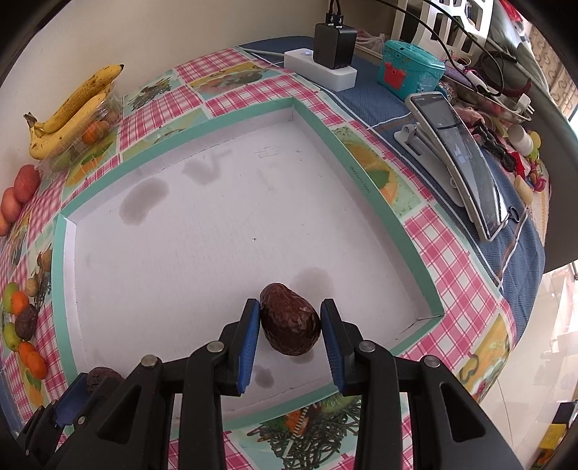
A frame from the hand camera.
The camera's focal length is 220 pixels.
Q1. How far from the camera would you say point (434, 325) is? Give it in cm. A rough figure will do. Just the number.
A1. 11

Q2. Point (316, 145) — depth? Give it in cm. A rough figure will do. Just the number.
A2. 19

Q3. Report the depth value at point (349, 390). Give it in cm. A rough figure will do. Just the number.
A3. 6

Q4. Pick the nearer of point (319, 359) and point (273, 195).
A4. point (319, 359)

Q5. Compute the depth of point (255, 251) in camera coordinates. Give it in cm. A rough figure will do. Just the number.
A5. 15

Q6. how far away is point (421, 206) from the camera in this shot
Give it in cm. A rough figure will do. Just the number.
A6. 17

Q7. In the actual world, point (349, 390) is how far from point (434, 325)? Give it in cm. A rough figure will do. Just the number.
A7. 8

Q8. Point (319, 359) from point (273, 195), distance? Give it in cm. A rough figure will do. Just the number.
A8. 12

